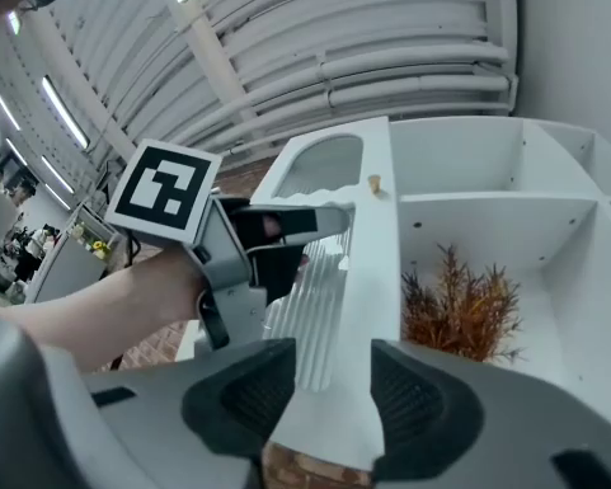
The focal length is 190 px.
**Which is the far one, the knob or the point at (347, 71)? Use a full sentence. Answer "null" if you can't see it.**
Of the knob and the point at (347, 71), the one with the larger depth is the point at (347, 71).

**In this image, is the point at (224, 95) over 53 centimetres away from the camera?**
yes

